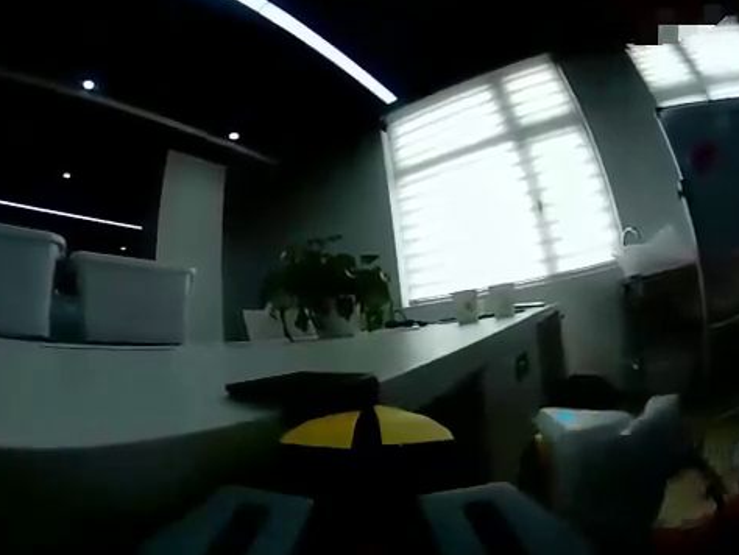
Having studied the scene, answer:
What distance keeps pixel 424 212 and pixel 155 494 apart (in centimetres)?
264.6

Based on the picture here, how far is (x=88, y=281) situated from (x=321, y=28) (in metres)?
2.24

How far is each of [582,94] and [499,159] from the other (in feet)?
2.93

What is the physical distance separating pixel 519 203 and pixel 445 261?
71.1 centimetres

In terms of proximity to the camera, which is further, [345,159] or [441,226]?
[345,159]

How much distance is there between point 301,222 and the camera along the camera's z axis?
3.41 m

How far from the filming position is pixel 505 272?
2.16 m

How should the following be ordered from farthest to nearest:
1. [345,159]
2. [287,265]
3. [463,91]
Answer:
[345,159], [463,91], [287,265]

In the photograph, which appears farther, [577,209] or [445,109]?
[445,109]

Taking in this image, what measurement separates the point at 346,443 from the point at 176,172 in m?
3.45

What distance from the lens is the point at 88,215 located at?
3424 mm

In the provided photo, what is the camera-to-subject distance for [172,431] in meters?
0.07

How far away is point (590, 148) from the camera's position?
1.81 metres

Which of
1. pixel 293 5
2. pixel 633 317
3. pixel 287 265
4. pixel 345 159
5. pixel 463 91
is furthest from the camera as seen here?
pixel 345 159

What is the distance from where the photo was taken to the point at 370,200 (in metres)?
2.89

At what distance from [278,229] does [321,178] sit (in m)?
0.80

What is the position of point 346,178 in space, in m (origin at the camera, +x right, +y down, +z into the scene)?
(-0.219, -0.953, 3.085)

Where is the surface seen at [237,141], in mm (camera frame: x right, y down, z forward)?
(-1400, -1420, 3075)

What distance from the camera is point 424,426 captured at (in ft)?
0.30

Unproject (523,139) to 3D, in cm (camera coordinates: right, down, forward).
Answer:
(116.1, -101.4, 212.7)

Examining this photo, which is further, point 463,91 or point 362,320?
point 463,91

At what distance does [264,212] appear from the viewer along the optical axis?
385.6 centimetres

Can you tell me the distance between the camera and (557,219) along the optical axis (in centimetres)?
195.7
